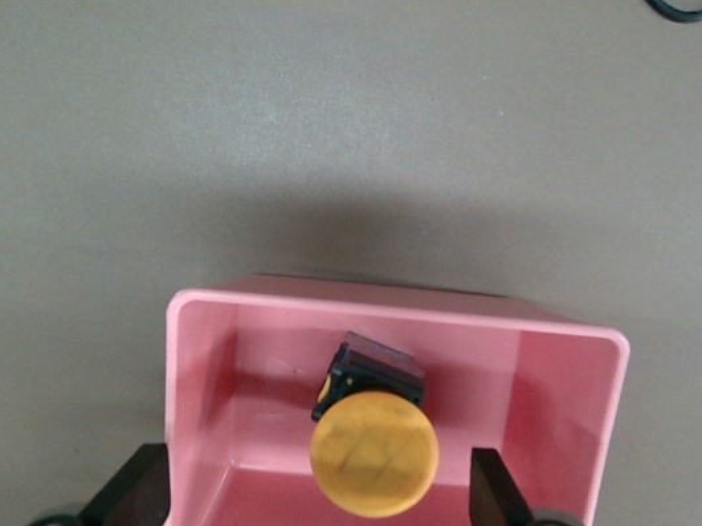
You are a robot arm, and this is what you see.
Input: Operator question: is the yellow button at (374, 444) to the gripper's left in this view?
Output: No.
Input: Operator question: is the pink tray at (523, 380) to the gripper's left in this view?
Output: No.
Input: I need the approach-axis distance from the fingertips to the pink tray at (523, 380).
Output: 6 cm.
